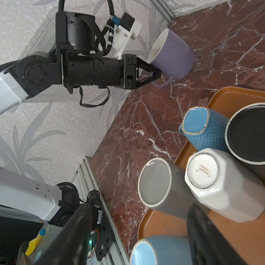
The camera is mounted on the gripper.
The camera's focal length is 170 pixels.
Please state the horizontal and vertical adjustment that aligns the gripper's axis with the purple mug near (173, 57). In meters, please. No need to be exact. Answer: right by 0.08, up by 0.02
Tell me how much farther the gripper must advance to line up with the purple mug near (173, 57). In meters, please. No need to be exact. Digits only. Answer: 0.33
